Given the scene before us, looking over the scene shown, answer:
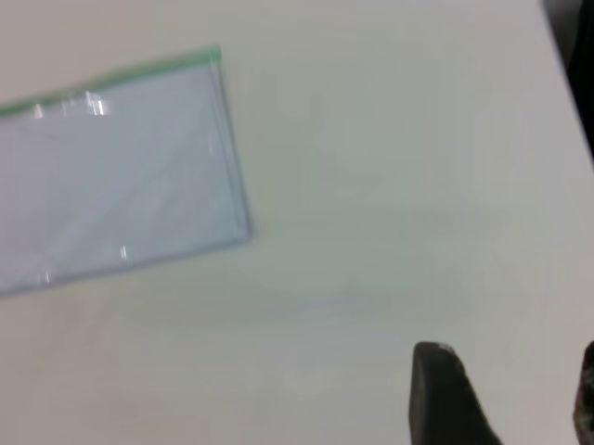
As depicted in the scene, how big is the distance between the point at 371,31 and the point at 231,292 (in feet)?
1.100

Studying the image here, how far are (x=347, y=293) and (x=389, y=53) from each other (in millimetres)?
281

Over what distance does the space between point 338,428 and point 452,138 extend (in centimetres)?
29.1

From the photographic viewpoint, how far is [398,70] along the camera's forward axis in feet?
1.939

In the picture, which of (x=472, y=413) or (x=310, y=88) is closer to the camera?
(x=472, y=413)

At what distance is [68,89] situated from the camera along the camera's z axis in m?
0.601

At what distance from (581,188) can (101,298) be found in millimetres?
431

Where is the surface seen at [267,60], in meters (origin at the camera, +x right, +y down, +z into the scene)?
(-0.026, -0.179, 0.608)

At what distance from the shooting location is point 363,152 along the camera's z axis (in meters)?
0.541

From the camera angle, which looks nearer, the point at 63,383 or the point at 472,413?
the point at 472,413

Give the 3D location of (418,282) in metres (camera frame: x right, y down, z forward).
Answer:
(0.106, 0.046, 0.474)

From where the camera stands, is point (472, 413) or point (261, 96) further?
point (261, 96)

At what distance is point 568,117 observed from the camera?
550mm

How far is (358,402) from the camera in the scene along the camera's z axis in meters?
0.428

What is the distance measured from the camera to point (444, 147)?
53.9 cm

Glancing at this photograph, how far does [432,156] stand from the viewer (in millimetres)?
535

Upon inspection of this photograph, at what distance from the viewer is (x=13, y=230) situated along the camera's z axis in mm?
519

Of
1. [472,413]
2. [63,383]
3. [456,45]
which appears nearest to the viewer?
[472,413]

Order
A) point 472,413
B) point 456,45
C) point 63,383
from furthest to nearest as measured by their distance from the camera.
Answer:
point 456,45 → point 63,383 → point 472,413

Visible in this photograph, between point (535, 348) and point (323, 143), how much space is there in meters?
0.260

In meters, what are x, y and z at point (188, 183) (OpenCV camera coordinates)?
(-0.098, -0.042, 0.536)

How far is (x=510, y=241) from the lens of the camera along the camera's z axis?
0.486m

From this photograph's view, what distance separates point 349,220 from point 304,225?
0.132 ft
